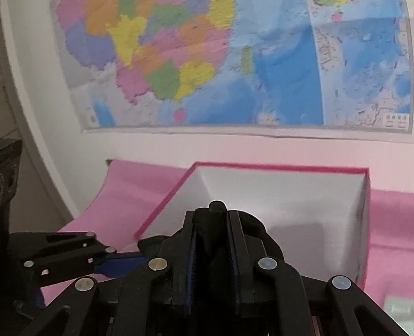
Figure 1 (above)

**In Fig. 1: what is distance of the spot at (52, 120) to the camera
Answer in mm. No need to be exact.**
950 millimeters

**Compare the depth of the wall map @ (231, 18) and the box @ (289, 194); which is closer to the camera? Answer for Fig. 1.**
the wall map

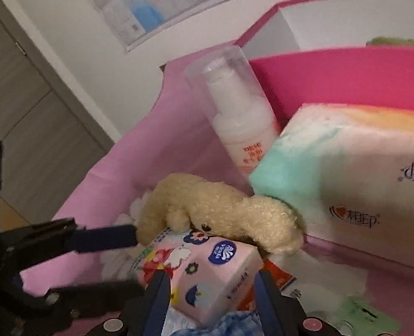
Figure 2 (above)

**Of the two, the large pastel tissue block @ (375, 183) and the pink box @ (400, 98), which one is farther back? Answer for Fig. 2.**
the pink box

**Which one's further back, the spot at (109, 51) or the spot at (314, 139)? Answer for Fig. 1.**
the spot at (109, 51)

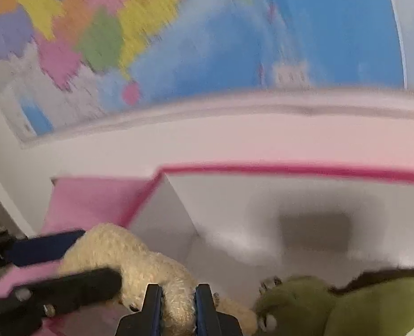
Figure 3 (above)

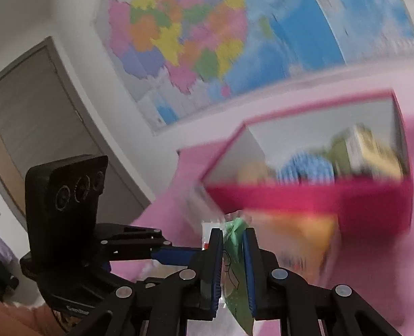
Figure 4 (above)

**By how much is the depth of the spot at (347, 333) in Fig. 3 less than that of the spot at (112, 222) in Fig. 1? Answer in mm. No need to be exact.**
393 millimeters

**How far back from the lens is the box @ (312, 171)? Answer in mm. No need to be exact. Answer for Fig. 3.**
187 millimeters

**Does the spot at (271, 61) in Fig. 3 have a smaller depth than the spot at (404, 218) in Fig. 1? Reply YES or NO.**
YES

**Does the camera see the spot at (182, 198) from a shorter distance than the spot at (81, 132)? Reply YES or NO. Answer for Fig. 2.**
YES

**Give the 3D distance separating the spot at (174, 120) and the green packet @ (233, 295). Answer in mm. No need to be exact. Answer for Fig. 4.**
637 millimeters

